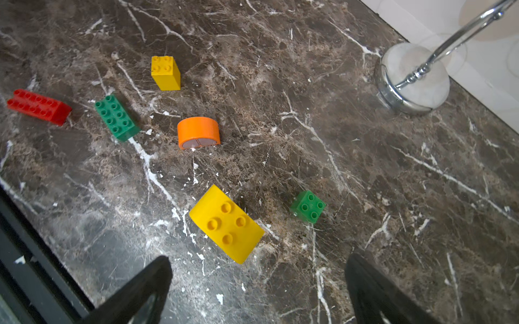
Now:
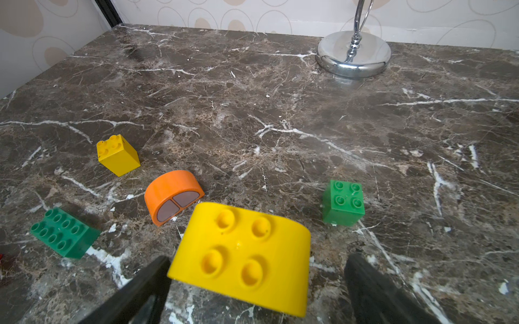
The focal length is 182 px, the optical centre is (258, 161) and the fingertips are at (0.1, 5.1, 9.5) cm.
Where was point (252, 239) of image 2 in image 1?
[234, 225]
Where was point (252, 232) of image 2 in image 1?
[236, 221]
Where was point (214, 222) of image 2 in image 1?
[220, 207]
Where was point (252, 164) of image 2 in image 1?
[264, 139]
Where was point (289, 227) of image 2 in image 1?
[255, 230]
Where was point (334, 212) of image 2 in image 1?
[297, 210]
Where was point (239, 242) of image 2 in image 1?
[228, 222]
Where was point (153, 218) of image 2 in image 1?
[180, 144]
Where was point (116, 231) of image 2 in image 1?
[151, 136]
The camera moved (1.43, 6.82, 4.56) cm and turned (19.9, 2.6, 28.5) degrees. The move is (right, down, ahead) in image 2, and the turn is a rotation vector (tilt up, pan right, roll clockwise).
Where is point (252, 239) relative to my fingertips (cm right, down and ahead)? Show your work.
In image 1: (234, 225)
Lens distortion: small
With the camera's turn undone = (234, 225) rotated by (-19.9, -2.6, -28.5) degrees = (279, 315)
Disparity in y = 315 - 239 = 76 px
Pixels from centre = 315 - 161 = 154 px
Depth = (focal length * move down - pixels from centre * move ahead) / disparity = (182 * 6.82 - 154 * 4.56) / 76 = (1241.24 - 702.24) / 76 = 539 / 76 = 7.1 cm
Right of the camera = (x - centre x) * depth / focal length = (252 - 258) * 7.1 / 182 = -0.2 cm
Down from the camera = (y - centre y) * depth / focal length = (239 - 161) * 7.1 / 182 = 3.0 cm
Offset = (right, down, depth) - fingertips = (-0.2, 3.0, 7.1) - (0.1, 5.1, 9.5) = (-0.3, -2.1, -2.4) cm
Between the fingers? no
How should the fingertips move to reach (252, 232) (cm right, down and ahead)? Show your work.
In image 1: (236, 221)
Lens distortion: small
With the camera's turn undone = (236, 221) rotated by (-19.9, -2.6, -28.5) degrees = (278, 308)
Disparity in y = 308 - 232 = 76 px
Pixels from centre = 308 - 161 = 147 px
Depth = (focal length * move down - pixels from centre * move ahead) / disparity = (182 * 6.82 - 147 * 4.56) / 76 = (1241.24 - 670.32) / 76 = 570.92 / 76 = 7.5 cm
Right of the camera ~ -0.3 cm
Down from the camera ~ 2.7 cm
Offset = (right, down, depth) - fingertips = (-0.3, 2.7, 7.5) - (0.1, 5.1, 9.5) = (-0.4, -2.4, -2.0) cm
Between the fingers? no
